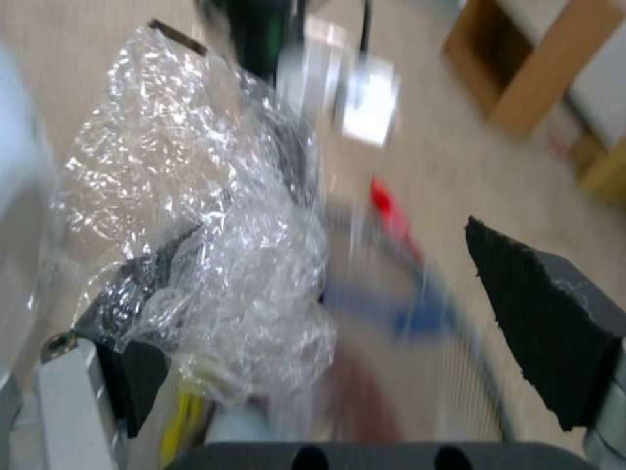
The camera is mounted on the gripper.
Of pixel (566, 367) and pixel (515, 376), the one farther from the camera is pixel (515, 376).
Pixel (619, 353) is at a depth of seventy-two millimetres.
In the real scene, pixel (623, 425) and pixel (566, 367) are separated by thirteen millimetres, point to point.
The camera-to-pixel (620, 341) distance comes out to seventy-one millimetres.
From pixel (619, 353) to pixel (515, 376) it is seven hundred fifteen millimetres.
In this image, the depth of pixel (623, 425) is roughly seventy-two millimetres.
